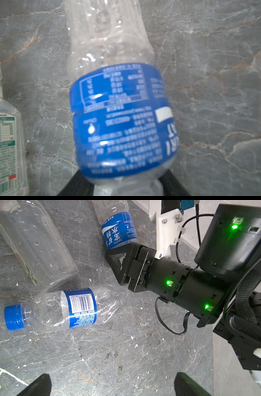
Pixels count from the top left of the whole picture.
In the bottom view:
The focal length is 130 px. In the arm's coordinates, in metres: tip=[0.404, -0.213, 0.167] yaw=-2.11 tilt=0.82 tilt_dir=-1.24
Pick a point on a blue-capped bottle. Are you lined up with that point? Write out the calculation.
Blue-capped bottle: at (59, 309)
Going straight down, the gripper lands at: (61, 351)
Gap right in the image ≈ -0.017 m
Gap up in the image ≈ 0.061 m
Image right, in the arm's axes = (cos(yaw), sin(yaw)) = (cos(-2.11), sin(-2.11)) = (-0.513, -0.858)
Image up, in the arm's axes = (-sin(yaw), cos(yaw)) = (0.858, -0.513)
Move = gap right × image right + gap up × image up = -0.017 × (-0.513, -0.858) + 0.061 × (0.858, -0.513) = (0.061, -0.017) m
Target = tip + move = (0.404, -0.213) + (0.061, -0.017) = (0.465, -0.230) m
Distance to move = √(0.061² + (-0.017)²) = 0.063 m
Lined up (within 0.02 m)? 0.063 ≥ 0.02, so no
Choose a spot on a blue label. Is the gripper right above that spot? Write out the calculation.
Blue label: at (119, 230)
Going straight down, the gripper lands at: (61, 351)
Gap right in the image ≈ 0.075 m
Gap up in the image ≈ 0.201 m
Image right, in the arm's axes = (cos(yaw), sin(yaw)) = (cos(-2.11), sin(-2.11)) = (-0.513, -0.858)
Image up, in the arm's axes = (-sin(yaw), cos(yaw)) = (0.858, -0.513)
Move = gap right × image right + gap up × image up = 0.075 × (-0.513, -0.858) + 0.201 × (0.858, -0.513) = (0.134, -0.167) m
Target = tip + move = (0.404, -0.213) + (0.134, -0.167) = (0.538, -0.380) m
Distance to move = √(0.134² + (-0.167)²) = 0.214 m
Lined up (within 0.02 m)? 0.214 ≥ 0.02, so no
